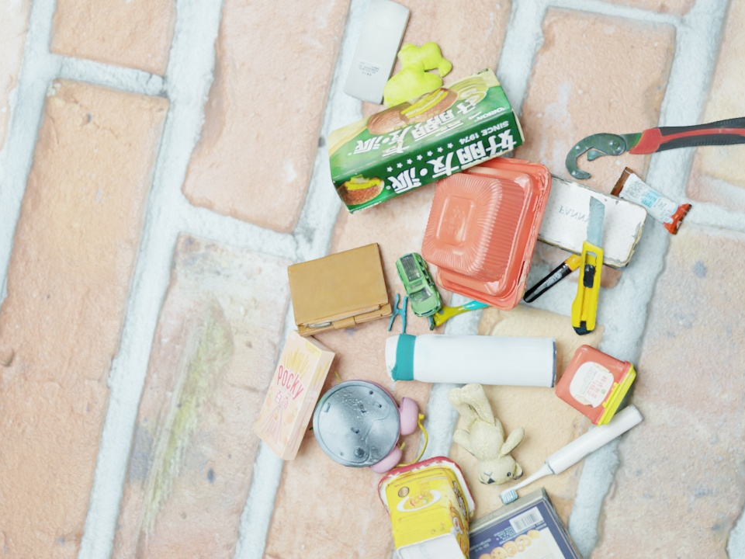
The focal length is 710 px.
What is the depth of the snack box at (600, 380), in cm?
92.9
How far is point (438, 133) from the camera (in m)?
0.878
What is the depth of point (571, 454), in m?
0.948
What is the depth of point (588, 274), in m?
0.885
